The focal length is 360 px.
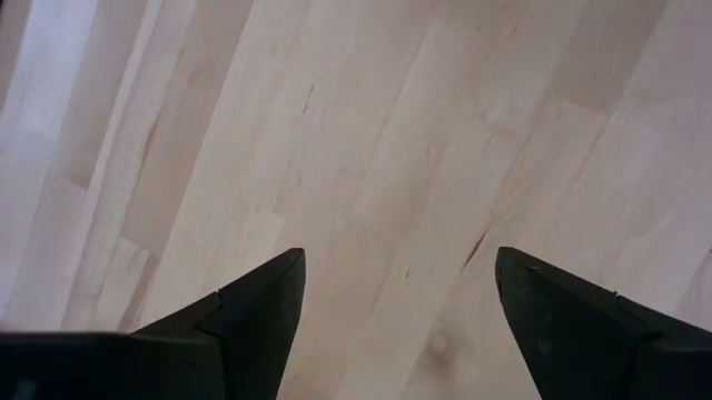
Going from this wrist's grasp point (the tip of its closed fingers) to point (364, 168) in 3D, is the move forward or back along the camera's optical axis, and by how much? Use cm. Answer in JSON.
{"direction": "forward", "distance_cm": 17.1}

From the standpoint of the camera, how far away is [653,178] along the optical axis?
0.24 m

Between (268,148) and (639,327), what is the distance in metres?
0.27

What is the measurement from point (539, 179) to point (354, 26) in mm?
179

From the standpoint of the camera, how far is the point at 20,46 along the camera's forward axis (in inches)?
12.99

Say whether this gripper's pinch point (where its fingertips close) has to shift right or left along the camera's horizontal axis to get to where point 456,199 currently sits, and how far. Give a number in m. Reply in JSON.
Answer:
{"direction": "right", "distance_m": 0.062}

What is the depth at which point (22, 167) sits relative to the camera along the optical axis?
1.113 ft

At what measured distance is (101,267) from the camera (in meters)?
0.33

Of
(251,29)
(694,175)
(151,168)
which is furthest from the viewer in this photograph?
(151,168)

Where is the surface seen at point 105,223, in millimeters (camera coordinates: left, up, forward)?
(233, -18, 327)

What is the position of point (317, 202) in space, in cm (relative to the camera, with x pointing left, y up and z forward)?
(3.3, 0.1, 28.9)

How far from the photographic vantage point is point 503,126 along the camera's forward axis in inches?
10.21

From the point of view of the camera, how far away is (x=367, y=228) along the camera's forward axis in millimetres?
282

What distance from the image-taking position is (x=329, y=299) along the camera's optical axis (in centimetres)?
29.1

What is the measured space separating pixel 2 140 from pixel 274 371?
42.5cm

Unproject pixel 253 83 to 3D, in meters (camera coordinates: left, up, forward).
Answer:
(0.087, 0.098, 0.293)

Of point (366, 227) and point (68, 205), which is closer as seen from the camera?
point (366, 227)

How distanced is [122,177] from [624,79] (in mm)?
406

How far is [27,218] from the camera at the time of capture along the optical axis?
342mm

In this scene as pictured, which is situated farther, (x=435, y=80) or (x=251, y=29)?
(x=251, y=29)

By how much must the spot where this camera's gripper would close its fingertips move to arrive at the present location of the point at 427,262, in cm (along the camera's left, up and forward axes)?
(-4.2, -2.6, 16.6)

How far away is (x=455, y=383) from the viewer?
0.908 feet

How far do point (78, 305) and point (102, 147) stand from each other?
0.498 ft

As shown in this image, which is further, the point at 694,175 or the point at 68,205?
the point at 68,205

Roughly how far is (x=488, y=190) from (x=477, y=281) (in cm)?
6.9

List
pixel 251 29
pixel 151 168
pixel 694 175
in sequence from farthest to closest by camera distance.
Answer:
pixel 151 168
pixel 251 29
pixel 694 175

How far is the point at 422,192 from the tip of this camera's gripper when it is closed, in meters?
0.17
